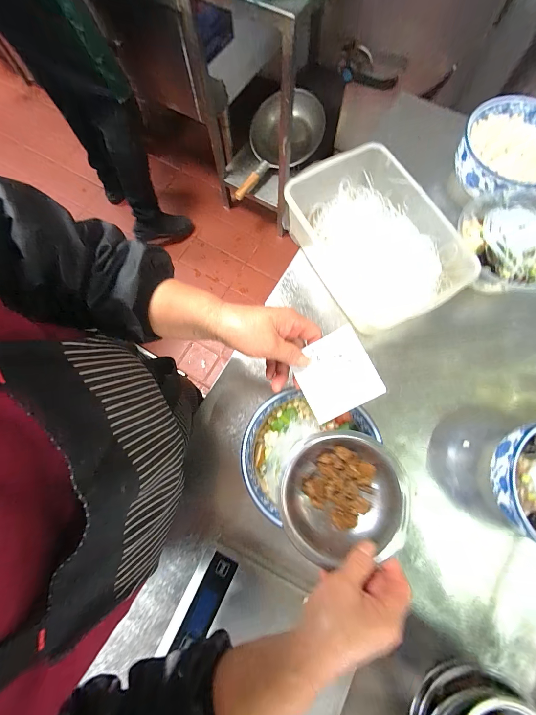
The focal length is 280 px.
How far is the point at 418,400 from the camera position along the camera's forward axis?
44.1cm

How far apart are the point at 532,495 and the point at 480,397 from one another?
14.0cm

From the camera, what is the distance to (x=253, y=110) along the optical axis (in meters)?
1.21

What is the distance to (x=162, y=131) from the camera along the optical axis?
1.52 meters

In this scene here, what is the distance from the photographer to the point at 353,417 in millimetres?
368

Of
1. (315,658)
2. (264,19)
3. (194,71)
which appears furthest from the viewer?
(194,71)

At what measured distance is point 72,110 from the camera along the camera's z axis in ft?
3.41

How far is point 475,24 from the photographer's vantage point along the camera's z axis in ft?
2.48

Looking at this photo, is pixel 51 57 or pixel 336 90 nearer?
pixel 51 57

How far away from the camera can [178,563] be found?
0.40 m

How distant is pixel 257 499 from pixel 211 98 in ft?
4.52

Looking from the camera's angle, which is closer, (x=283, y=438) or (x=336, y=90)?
(x=283, y=438)

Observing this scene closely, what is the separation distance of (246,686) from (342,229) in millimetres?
576

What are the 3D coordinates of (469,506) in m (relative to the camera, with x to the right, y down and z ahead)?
(0.296, 0.220, 0.418)

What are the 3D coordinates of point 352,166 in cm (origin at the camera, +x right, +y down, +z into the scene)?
(14.4, -32.7, 48.6)

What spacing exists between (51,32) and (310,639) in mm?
1395

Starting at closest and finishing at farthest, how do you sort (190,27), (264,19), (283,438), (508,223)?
(283,438), (508,223), (264,19), (190,27)

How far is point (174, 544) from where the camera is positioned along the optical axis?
40.0cm

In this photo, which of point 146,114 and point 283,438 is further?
point 146,114

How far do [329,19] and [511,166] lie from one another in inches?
46.53

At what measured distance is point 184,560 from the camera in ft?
1.30

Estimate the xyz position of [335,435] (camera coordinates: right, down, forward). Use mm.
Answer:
(73, 85, 311)

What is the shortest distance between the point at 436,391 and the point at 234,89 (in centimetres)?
127.2
